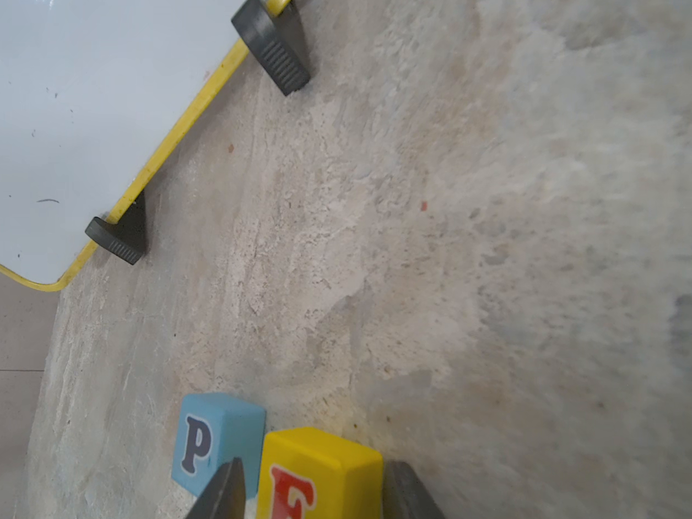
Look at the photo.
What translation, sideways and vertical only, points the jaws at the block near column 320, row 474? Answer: 0.1 inches right; 0.3 inches up
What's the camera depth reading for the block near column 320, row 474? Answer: about 3.5 inches
